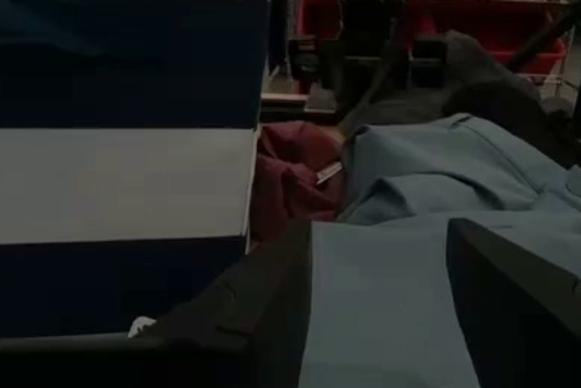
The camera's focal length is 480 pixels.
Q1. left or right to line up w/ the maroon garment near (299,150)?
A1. left

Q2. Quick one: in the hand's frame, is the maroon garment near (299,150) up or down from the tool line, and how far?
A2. 11.4 cm down

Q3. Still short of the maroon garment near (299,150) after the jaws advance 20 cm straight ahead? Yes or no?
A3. yes

